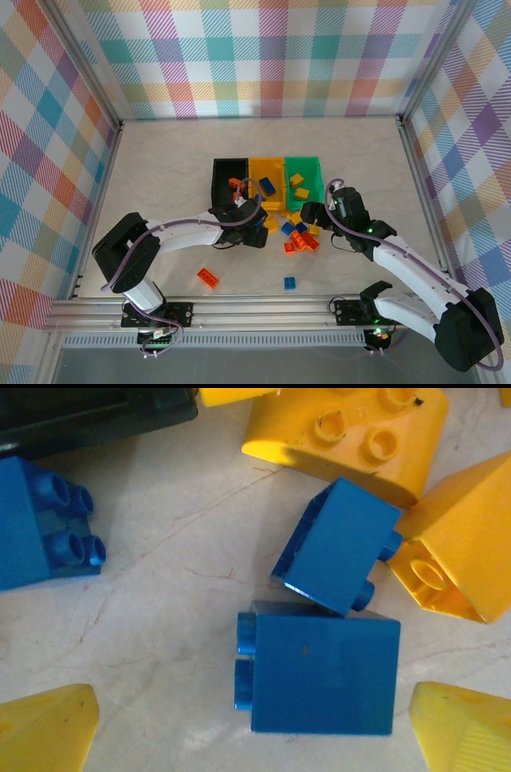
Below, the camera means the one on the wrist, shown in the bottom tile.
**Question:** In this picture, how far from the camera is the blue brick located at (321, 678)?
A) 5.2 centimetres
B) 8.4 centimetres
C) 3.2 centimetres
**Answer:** B)

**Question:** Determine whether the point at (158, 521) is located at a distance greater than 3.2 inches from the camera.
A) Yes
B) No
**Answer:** A)

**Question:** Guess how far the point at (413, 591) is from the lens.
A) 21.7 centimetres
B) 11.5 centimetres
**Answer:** B)

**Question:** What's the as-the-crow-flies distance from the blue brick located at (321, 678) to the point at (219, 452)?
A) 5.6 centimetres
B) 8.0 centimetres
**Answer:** B)

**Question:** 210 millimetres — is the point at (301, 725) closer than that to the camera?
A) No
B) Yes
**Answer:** B)

